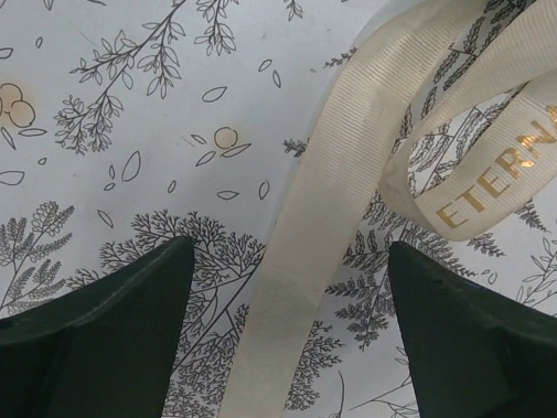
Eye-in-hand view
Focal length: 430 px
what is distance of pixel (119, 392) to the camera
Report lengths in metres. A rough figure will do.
0.09 metres
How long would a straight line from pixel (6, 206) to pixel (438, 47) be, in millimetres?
148 millimetres
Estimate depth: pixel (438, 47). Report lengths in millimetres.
130 millimetres
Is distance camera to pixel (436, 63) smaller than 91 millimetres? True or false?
false
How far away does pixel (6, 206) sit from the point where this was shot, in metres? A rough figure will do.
0.14 metres
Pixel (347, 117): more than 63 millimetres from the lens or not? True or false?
true
